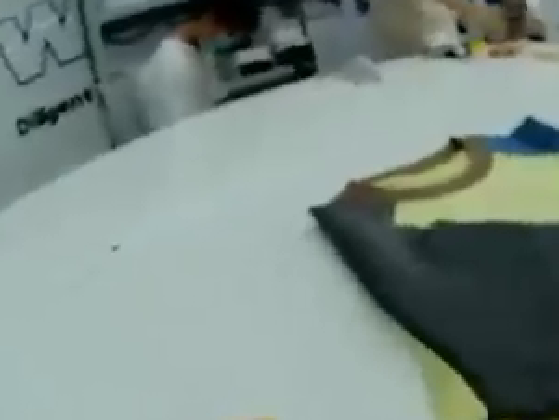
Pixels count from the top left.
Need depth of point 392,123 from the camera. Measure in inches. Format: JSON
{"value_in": 18.5}
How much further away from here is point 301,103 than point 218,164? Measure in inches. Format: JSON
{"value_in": 9.6}
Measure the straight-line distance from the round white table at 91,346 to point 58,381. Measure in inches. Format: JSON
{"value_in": 1.3}
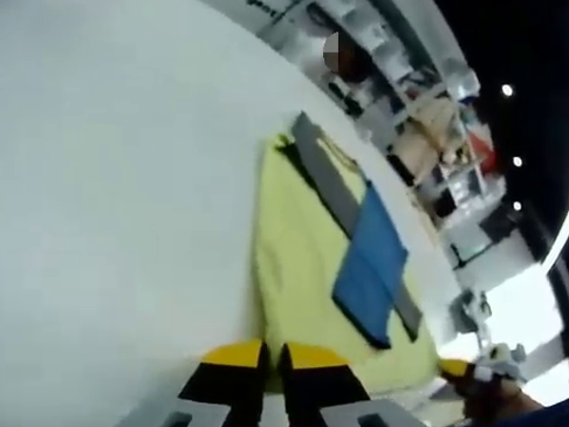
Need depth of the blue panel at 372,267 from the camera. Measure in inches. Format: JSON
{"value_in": 11.0}
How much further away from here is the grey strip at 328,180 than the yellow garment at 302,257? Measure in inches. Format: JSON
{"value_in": 5.2}
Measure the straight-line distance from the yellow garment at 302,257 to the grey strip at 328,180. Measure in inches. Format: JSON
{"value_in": 6.3}
